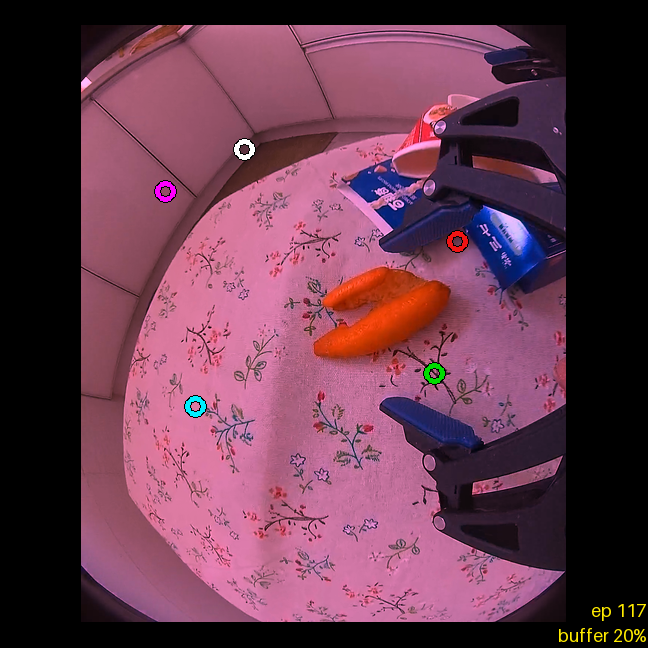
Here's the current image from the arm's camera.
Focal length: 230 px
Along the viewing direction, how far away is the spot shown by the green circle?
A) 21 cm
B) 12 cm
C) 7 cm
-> B
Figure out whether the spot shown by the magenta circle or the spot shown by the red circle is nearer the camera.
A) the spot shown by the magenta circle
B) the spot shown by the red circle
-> B
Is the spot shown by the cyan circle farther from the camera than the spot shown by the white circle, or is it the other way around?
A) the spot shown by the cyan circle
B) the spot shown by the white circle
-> B
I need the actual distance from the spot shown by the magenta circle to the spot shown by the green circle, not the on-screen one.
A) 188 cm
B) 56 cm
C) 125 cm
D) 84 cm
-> D
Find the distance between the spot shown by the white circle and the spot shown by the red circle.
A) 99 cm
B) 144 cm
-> A
